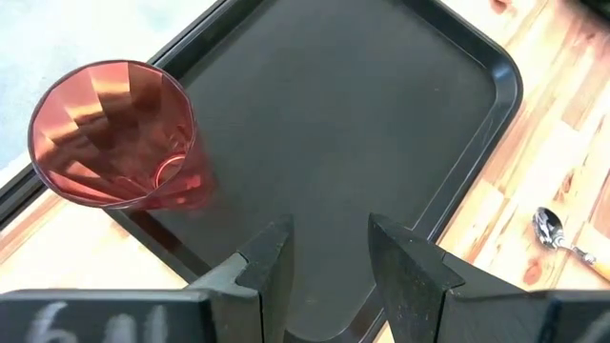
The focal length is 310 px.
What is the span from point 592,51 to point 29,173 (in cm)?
73.4

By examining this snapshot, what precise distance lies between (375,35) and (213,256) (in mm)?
337

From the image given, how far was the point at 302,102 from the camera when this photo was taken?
0.369 m

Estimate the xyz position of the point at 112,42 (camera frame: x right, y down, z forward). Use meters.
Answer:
(-0.227, -0.154, 0.357)

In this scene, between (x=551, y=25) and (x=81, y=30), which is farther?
(x=551, y=25)

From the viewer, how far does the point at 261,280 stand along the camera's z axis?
0.061 meters

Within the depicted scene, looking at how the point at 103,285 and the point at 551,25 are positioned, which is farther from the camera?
the point at 551,25

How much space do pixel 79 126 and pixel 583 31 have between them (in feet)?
2.115

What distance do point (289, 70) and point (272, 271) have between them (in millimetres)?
344

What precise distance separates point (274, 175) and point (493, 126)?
28.2 centimetres

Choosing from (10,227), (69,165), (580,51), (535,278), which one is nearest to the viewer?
(69,165)

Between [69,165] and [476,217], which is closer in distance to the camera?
[69,165]

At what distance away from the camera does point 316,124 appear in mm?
365

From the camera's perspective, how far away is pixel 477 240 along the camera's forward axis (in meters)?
0.362

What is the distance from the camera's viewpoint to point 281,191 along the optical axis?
34.3 centimetres

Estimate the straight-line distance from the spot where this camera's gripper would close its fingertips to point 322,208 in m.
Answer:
0.236

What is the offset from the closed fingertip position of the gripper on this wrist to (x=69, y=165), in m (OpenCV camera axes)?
(-0.161, -0.025, 0.084)

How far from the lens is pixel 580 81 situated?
0.436 m

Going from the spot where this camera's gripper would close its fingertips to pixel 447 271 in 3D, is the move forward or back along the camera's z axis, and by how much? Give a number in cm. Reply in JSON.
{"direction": "back", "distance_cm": 4.4}

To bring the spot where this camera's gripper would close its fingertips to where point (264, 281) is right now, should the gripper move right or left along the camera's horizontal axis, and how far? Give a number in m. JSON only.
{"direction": "left", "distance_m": 0.019}

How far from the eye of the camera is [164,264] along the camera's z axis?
12.21 inches

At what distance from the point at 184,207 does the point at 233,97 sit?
13.7 centimetres

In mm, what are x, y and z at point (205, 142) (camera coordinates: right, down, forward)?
(-114, -36, 345)

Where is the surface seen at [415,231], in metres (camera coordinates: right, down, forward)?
(0.123, 0.065, 0.350)

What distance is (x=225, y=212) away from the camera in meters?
0.330

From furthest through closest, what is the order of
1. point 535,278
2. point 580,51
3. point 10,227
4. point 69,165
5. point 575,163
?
point 580,51, point 575,163, point 535,278, point 10,227, point 69,165

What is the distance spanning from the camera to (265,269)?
0.066 meters
